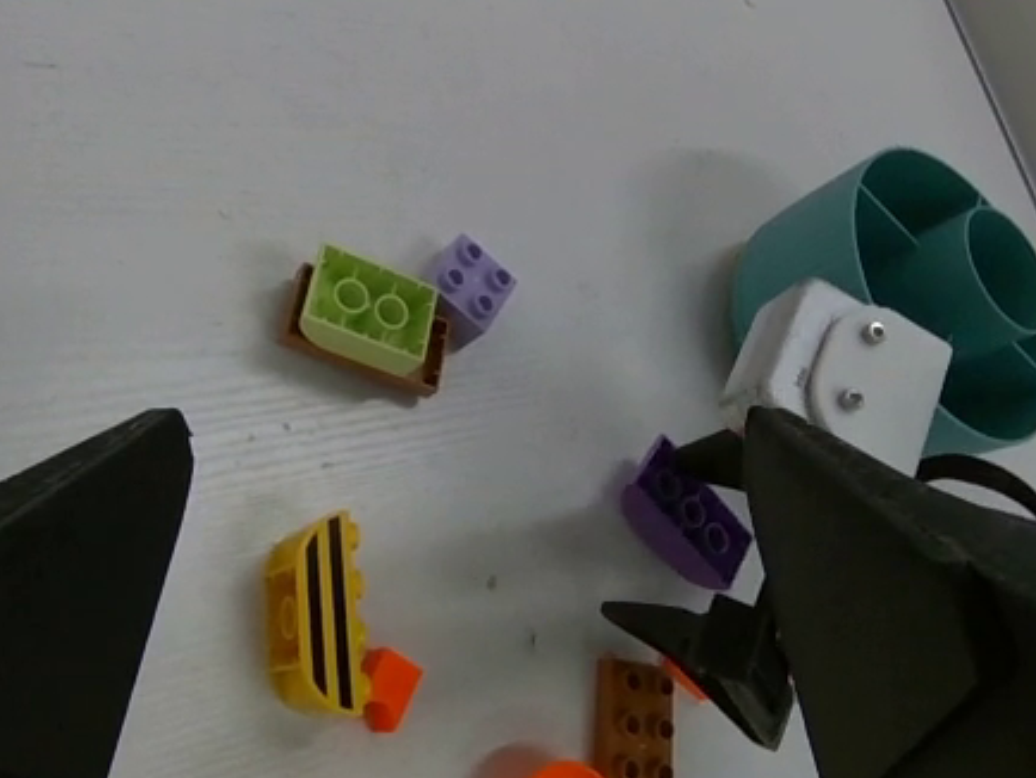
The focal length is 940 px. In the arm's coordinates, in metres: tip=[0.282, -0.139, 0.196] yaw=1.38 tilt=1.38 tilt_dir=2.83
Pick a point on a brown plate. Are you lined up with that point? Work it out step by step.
Brown plate: at (633, 745)
Where the gripper would land, going straight down: (175, 607)
Offset right in the image ≈ 0.176 m
Offset up in the image ≈ -0.039 m
Image right, in the arm's axes = (cos(yaw), sin(yaw)) = (cos(1.38), sin(1.38)) = (0.190, 0.982)
Image up, in the arm's axes = (-sin(yaw), cos(yaw)) = (-0.982, 0.190)
Move = offset right × image right + offset up × image up = 0.176 × (0.190, 0.982) + (-0.039) × (-0.982, 0.190) = (0.072, 0.165) m
Target = tip + move = (0.282, -0.139) + (0.072, 0.165) = (0.354, 0.026) m
Length of the move = √(0.072² + 0.165²) = 0.180 m
Lined up (within 0.02 m)? 0.180 ≥ 0.02, so no
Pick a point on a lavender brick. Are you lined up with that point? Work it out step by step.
Lavender brick: at (471, 282)
Where the gripper would land, going straight down: (175, 607)
Offset right in the image ≈ 0.095 m
Offset up in the image ≈ 0.131 m
Image right, in the arm's axes = (cos(yaw), sin(yaw)) = (cos(1.38), sin(1.38)) = (0.190, 0.982)
Image up, in the arm's axes = (-sin(yaw), cos(yaw)) = (-0.982, 0.190)
Move = offset right × image right + offset up × image up = 0.095 × (0.190, 0.982) + 0.131 × (-0.982, 0.190) = (-0.111, 0.118) m
Target = tip + move = (0.282, -0.139) + (-0.111, 0.118) = (0.171, -0.021) m
Length of the move = √((-0.111)² + 0.118²) = 0.162 m
Lined up (within 0.02 m)? 0.162 ≥ 0.02, so no
